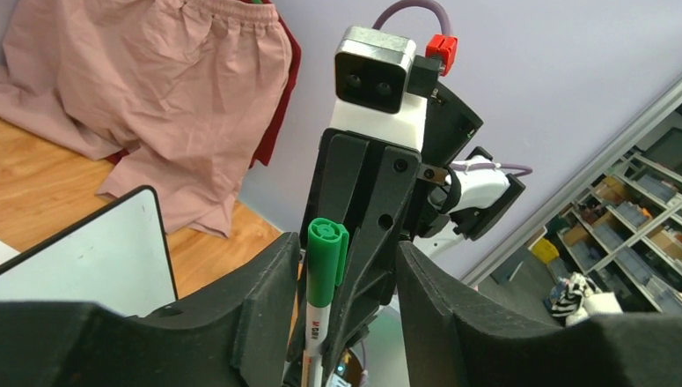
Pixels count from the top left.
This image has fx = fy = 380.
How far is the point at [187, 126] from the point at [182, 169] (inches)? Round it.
3 inches

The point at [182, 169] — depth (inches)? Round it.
29 inches

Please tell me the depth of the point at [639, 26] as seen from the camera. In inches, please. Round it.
26 inches

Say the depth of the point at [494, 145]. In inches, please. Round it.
31 inches

